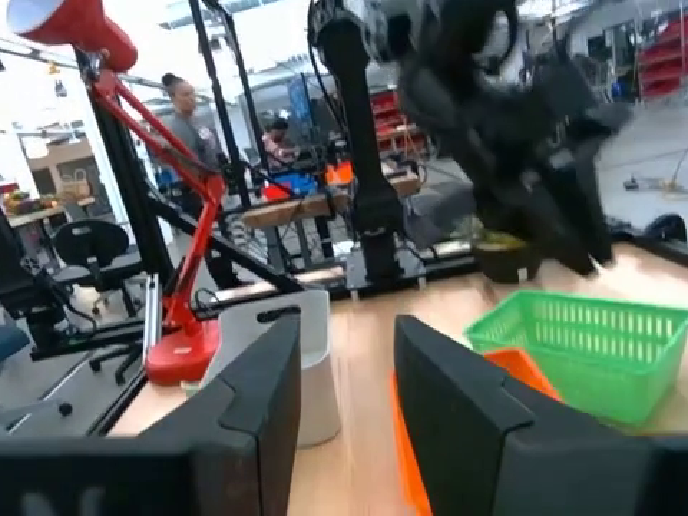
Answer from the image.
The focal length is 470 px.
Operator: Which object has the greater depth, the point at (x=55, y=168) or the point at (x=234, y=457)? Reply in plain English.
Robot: Of the point at (x=55, y=168) and the point at (x=234, y=457), the one with the larger depth is the point at (x=55, y=168).
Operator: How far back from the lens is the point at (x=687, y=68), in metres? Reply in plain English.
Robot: In this image, the depth of the point at (x=687, y=68) is roughly 4.77 metres.
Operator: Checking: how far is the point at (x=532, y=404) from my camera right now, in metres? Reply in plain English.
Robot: Along the camera's viewing axis, the point at (x=532, y=404) is 0.07 metres out.
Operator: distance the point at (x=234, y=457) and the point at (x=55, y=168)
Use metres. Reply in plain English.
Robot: The vector from the point at (x=234, y=457) to the point at (x=55, y=168) has a length of 4.37 metres.
